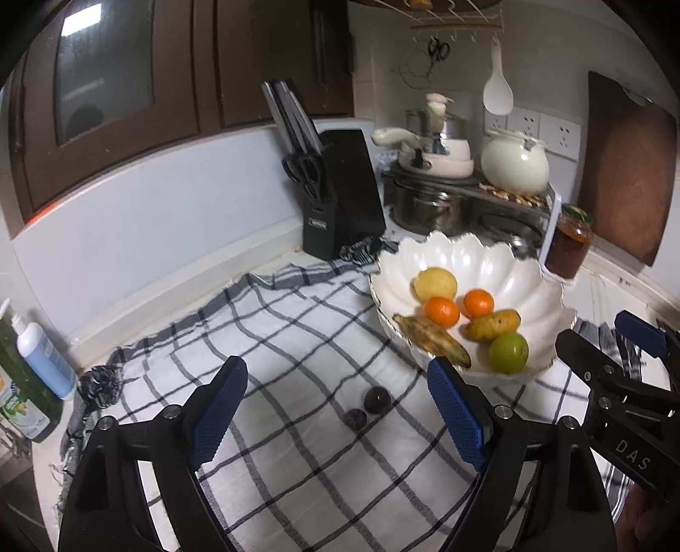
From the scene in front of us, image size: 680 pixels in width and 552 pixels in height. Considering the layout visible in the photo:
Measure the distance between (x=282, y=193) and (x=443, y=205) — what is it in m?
0.331

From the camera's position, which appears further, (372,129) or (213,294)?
(372,129)

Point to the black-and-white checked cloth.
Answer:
[298, 467]

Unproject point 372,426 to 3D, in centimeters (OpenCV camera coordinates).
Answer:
(3.5, 13.7, 23.2)

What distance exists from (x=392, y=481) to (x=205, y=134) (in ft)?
1.866

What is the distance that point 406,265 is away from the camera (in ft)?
1.269

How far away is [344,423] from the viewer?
0.237m

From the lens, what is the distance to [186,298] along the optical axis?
397 millimetres

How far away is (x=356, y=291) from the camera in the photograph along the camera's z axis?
408 millimetres

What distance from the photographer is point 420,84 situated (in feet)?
1.586

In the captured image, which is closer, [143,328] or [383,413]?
[383,413]

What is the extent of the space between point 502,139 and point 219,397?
0.582m

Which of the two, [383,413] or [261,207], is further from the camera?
[261,207]

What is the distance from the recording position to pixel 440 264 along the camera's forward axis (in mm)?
401

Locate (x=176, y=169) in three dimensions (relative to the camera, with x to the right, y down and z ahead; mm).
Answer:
(-244, -181, 314)

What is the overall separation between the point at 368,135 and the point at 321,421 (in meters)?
0.608

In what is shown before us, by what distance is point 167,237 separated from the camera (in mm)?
350

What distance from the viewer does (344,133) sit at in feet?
1.279
